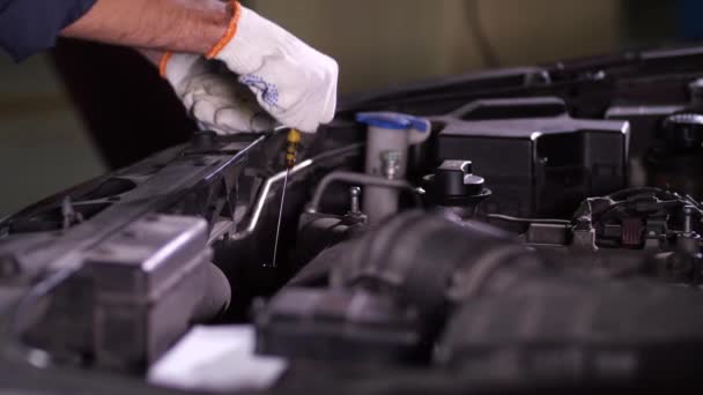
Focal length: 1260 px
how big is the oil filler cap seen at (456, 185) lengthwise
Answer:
0.2 ft.
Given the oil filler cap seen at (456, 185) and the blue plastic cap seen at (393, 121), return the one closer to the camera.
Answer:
The oil filler cap.
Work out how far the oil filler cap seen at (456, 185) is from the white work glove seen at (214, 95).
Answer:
1.1 ft.
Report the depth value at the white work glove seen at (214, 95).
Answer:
4.4 ft.
